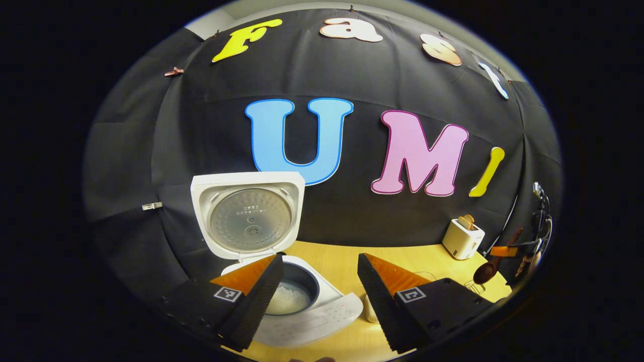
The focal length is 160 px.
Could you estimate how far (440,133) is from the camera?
411 mm

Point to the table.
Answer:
(342, 261)

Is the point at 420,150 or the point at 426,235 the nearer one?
the point at 420,150

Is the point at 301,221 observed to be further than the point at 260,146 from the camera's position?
Yes

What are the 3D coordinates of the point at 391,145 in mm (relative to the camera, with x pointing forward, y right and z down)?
(453, 218, -143)

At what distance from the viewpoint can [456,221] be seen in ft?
1.821

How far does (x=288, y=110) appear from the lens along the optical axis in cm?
43.4

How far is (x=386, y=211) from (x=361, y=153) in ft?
0.886

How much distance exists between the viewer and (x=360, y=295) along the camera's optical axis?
0.395m

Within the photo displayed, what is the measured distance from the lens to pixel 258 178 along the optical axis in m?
0.286

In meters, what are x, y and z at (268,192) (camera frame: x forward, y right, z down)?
(0.322, -0.108, 0.016)

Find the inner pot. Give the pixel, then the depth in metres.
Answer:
(297,286), 0.370 metres

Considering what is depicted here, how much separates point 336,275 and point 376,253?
9.25 inches

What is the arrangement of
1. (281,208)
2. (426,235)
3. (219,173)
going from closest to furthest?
1. (281,208)
2. (219,173)
3. (426,235)

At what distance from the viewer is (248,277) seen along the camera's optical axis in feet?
0.307

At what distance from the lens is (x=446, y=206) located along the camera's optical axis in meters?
0.528

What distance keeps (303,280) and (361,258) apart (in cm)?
30.6

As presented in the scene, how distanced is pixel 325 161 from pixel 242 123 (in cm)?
31.4

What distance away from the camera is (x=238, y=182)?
260 millimetres
